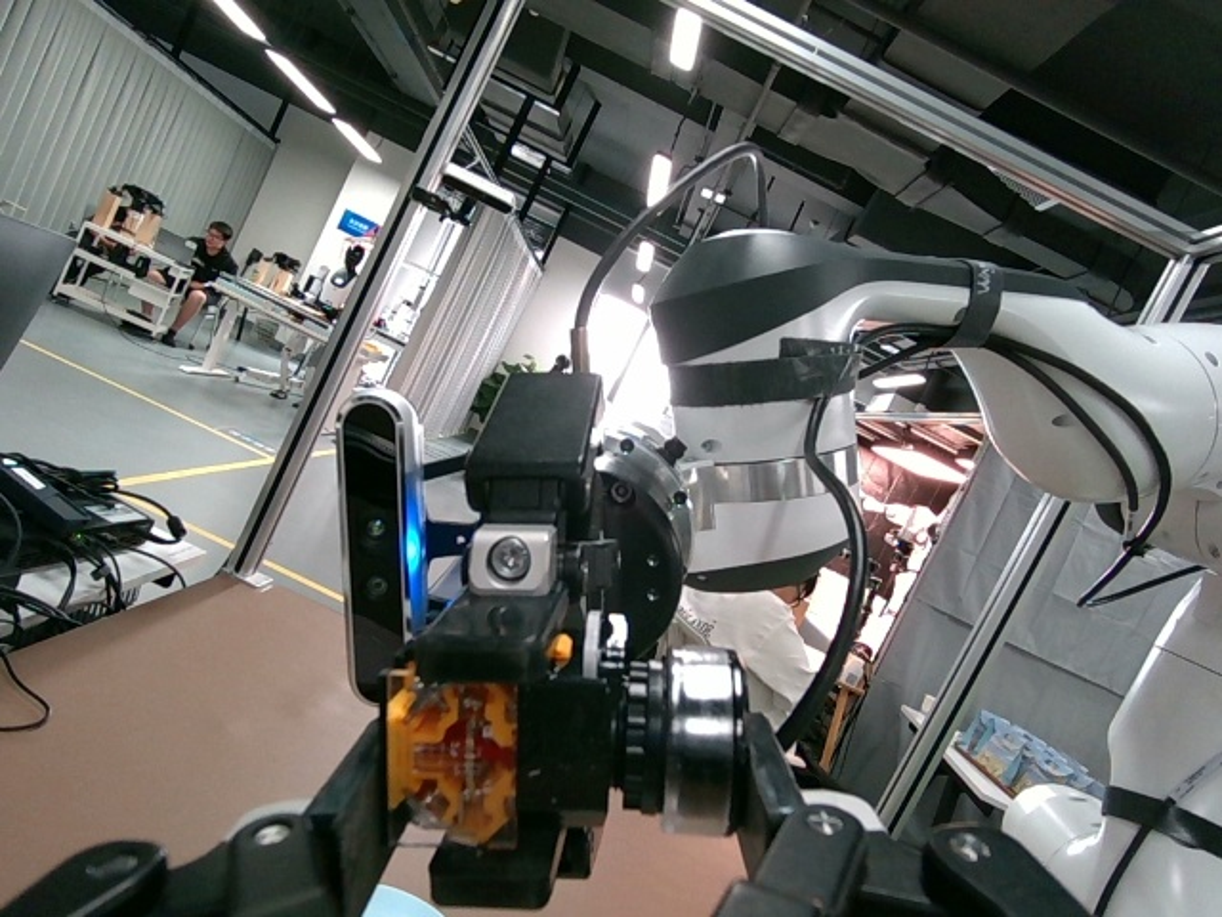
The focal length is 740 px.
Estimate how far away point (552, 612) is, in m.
0.141
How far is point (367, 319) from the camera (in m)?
1.175
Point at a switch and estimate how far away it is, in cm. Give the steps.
Pixel: (453, 759)
Endpoints: (452, 684), (452, 835)
Size in the image = 835 - 684 = 151 px
Real size ≈ 2.7 cm
Depth = focal length * real size / size in the image = 740 * 2.7 / 151 = 13.2 cm
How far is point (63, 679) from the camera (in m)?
0.794
